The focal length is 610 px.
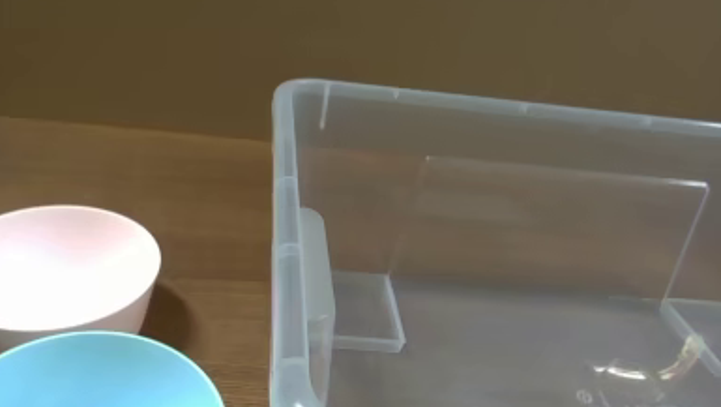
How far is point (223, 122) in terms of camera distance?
60.2 centimetres

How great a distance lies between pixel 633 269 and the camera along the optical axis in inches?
17.83

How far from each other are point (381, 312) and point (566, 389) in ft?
0.39

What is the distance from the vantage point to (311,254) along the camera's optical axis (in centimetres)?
23.4

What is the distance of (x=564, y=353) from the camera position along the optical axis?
0.39 m

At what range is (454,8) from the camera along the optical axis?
57.6 centimetres

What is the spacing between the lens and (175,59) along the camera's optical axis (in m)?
0.57

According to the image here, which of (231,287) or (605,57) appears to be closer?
(231,287)

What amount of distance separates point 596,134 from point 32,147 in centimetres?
46.0

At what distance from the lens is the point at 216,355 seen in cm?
33.9

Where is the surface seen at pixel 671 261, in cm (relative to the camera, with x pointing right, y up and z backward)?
(21.5, -4.2, -45.3)

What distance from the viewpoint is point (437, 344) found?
1.255 feet

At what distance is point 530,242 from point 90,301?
0.29 metres

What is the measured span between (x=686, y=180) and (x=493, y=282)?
0.14 metres

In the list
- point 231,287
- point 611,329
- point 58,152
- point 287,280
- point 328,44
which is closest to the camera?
point 287,280

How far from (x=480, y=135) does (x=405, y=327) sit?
0.13m

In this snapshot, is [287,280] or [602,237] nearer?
[287,280]

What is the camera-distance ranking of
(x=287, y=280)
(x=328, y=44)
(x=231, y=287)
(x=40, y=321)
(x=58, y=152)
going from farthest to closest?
(x=328, y=44)
(x=58, y=152)
(x=231, y=287)
(x=40, y=321)
(x=287, y=280)

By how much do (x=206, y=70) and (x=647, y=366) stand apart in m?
0.43

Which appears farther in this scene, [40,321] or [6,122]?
[6,122]

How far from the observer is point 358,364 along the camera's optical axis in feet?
1.16

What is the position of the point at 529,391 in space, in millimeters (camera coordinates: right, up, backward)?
(96, -109, -360)

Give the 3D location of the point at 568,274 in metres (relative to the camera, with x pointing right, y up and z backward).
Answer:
(0.145, -0.051, -0.448)
